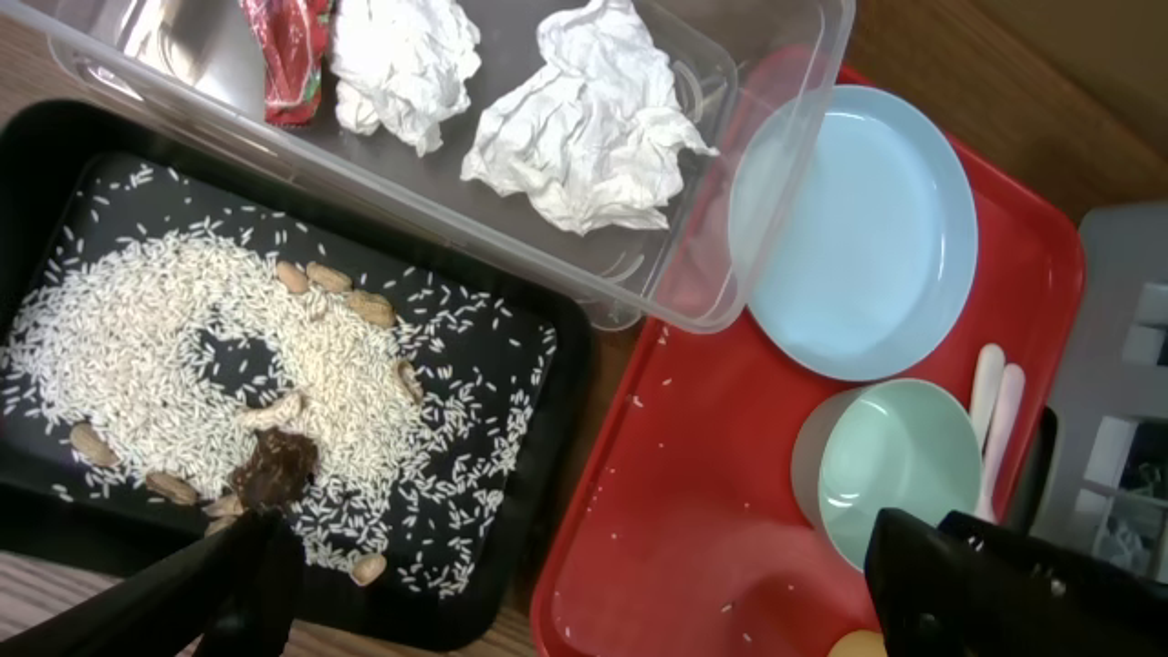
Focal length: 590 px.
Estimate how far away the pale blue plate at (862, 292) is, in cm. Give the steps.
Physical span: about 18.2 cm
Edge pixels: (827, 374), (930, 120)
Span in pixels = sqrt((930 - 827)^2 + (374 - 120)^2) = 274 px
Depth = focal length * physical span / span in pixels = 590 * 18.2 / 274 = 39.2 cm
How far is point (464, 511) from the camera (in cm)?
32.7
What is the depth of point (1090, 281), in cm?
42.7
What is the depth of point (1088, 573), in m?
0.23
